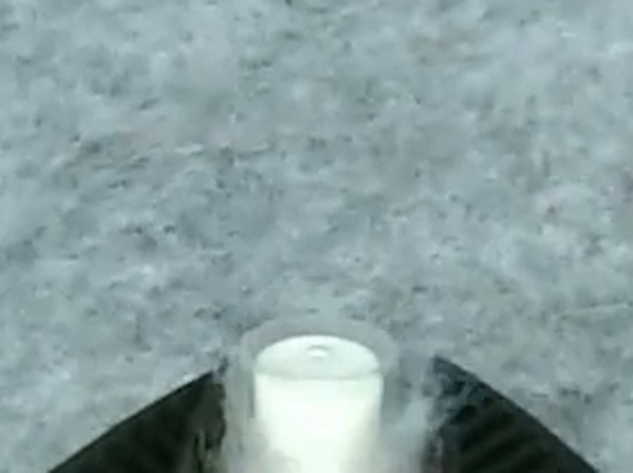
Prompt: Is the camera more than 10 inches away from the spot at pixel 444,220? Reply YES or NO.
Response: NO.

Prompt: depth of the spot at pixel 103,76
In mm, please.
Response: 114 millimeters.

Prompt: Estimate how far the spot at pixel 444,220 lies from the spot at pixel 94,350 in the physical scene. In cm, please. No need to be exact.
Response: 5 centimeters.

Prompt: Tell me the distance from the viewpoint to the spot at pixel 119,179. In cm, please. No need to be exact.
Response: 12 centimeters.

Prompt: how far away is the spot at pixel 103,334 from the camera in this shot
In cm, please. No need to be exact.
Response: 13 centimeters.

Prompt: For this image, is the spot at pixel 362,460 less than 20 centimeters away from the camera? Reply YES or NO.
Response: YES.

